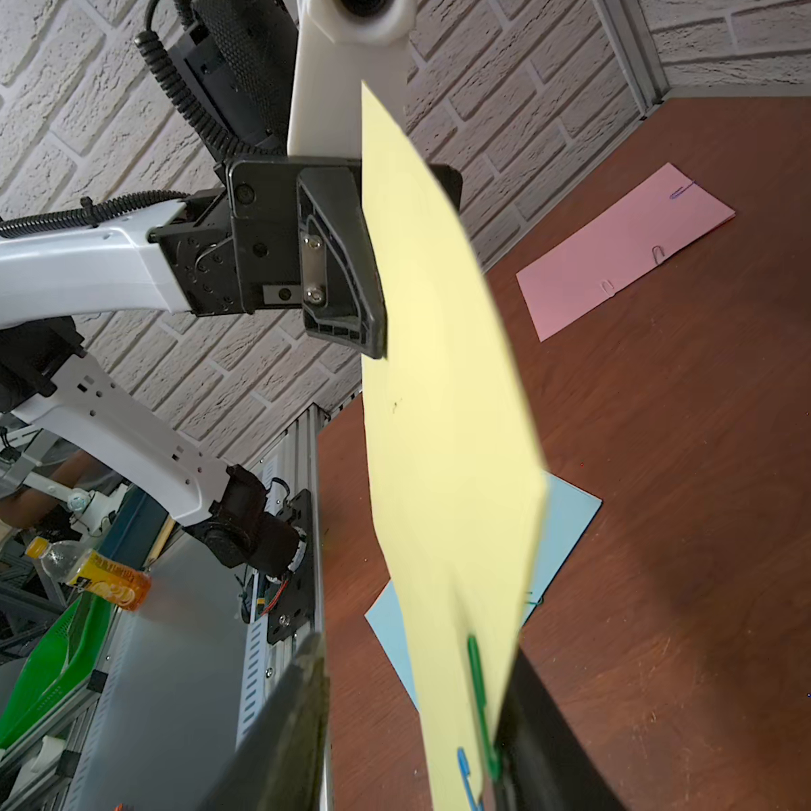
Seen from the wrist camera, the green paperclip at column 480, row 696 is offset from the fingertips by 11 mm to the right.
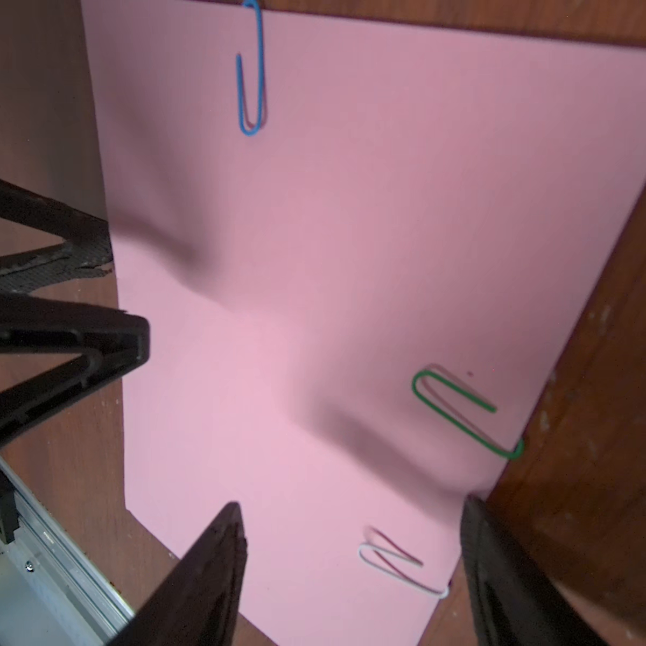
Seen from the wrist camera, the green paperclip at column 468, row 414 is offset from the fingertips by 27 mm to the right.
